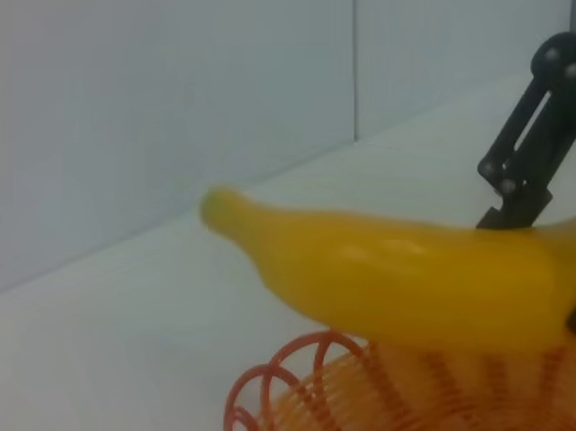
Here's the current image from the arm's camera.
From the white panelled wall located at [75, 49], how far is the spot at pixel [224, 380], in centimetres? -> About 19.1cm, straight-line.
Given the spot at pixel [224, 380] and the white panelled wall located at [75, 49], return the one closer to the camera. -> The spot at pixel [224, 380] is in front.
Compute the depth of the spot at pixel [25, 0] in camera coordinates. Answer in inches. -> 17.4in or so.
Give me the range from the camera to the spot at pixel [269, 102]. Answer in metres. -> Its depth is about 0.604m.
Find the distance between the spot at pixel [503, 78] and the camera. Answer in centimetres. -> It's 85.5cm away.
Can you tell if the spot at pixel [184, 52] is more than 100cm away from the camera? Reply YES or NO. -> NO
